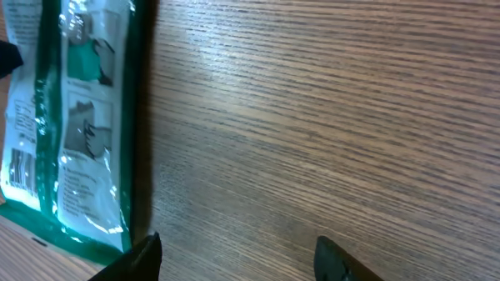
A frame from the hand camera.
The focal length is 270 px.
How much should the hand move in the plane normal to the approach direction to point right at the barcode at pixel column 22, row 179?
left by 161 millimetres, down by 32 millimetres
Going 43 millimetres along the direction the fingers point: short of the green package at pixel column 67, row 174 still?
yes
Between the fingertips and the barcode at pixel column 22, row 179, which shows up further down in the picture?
the fingertips
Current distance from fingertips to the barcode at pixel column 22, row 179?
192 millimetres
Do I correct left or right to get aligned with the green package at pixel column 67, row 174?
left
